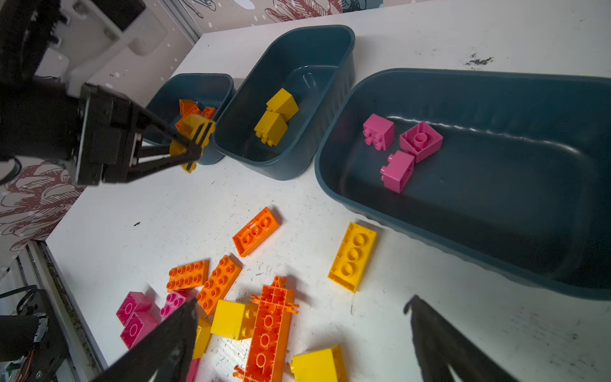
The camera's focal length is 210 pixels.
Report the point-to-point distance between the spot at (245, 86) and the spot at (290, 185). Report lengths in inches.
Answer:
7.1 inches
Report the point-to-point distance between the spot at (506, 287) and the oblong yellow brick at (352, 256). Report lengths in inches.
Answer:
5.2 inches
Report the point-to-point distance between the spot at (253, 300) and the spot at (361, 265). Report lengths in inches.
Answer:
5.0 inches
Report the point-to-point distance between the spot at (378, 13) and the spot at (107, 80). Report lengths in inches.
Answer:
28.5 inches
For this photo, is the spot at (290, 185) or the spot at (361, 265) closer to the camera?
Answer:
The spot at (361, 265)
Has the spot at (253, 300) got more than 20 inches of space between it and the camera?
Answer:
Nope
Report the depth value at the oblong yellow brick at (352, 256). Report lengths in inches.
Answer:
9.2 inches
